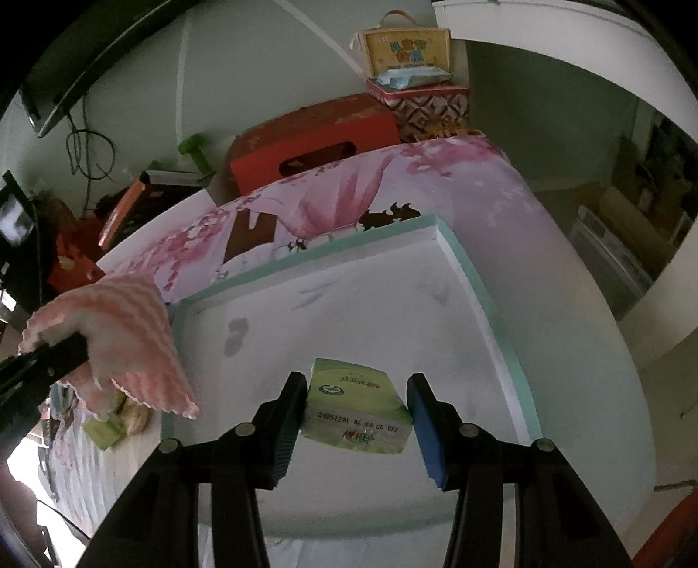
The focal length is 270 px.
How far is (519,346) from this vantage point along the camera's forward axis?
0.182 metres

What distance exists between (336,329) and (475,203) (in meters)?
0.211

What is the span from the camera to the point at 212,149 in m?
0.578

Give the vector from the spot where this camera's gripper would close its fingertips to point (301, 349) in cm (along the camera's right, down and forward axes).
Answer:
(-4.5, -0.1, 9.4)

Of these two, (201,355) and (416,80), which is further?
(416,80)

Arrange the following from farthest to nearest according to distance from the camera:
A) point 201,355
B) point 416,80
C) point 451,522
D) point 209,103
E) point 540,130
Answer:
point 540,130, point 209,103, point 416,80, point 201,355, point 451,522

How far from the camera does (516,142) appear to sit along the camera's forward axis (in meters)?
0.725

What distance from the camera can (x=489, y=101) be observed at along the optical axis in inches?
23.56

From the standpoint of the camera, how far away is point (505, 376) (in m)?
0.162

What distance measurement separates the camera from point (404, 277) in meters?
0.236

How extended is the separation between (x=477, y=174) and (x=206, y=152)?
69.4 cm

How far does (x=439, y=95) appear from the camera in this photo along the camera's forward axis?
41.3cm

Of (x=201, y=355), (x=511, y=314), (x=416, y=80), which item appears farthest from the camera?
(x=416, y=80)

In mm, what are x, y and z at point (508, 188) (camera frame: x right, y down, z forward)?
(194, -149, 271)

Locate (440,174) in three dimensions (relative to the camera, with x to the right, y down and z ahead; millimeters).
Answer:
(114, -175, 308)

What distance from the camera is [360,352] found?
0.209 metres

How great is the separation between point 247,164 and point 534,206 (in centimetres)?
48.3

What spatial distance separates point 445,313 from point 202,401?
9.30 inches

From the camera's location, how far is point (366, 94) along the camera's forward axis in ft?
1.709

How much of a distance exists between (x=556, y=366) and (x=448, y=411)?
151 mm

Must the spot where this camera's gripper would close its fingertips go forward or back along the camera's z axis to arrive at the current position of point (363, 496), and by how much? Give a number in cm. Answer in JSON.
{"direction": "forward", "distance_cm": 2.3}

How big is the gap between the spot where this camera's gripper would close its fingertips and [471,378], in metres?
0.098

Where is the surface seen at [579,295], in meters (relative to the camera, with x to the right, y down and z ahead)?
(0.214, -0.012, 0.188)

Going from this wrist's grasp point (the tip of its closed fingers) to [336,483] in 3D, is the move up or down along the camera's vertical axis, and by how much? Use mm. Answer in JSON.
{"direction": "down", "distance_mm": 87}

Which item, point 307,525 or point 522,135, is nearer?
point 307,525

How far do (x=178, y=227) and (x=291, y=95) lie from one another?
44.1 cm

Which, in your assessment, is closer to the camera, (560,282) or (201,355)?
(560,282)
